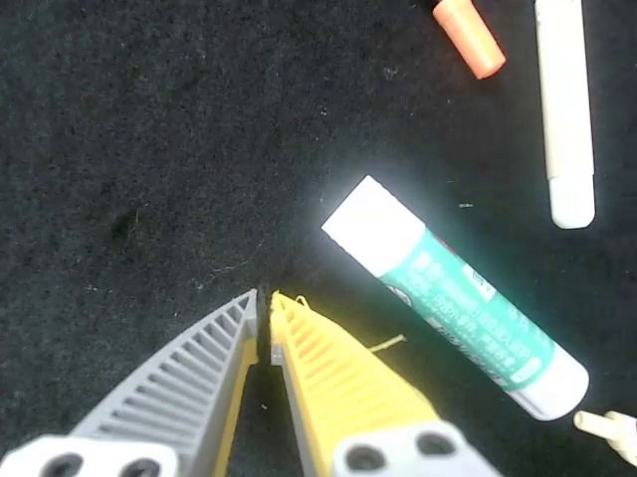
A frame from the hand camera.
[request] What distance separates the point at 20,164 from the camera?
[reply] The point at 20,164 sits about 13.5 cm away.
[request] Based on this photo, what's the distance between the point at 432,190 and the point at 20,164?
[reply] That's roughly 12.4 cm.
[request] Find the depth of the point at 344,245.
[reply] The depth is 12.5 cm.
